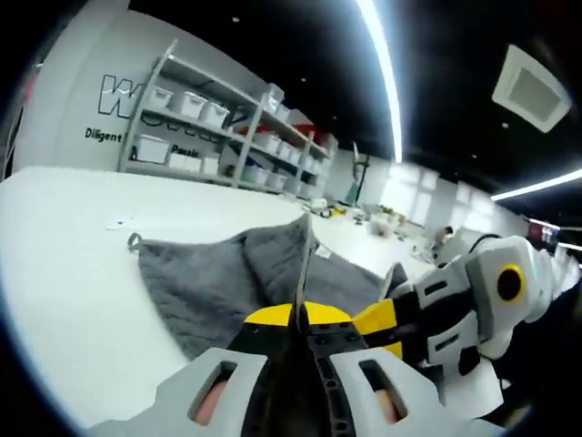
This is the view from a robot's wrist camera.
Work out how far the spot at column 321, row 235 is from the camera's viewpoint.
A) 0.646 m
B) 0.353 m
A)
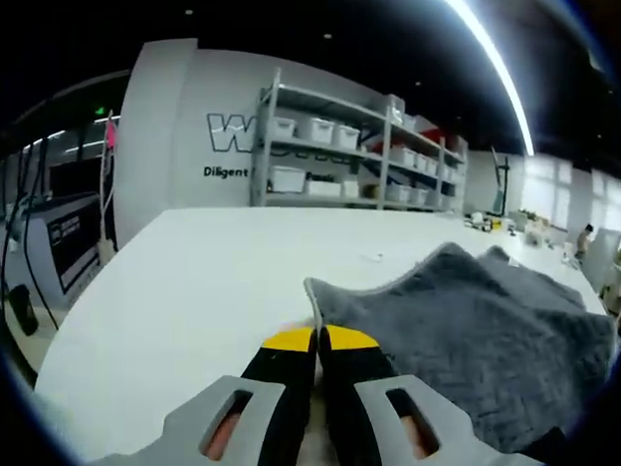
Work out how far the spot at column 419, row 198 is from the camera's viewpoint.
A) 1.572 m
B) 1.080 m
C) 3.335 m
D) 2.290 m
C)
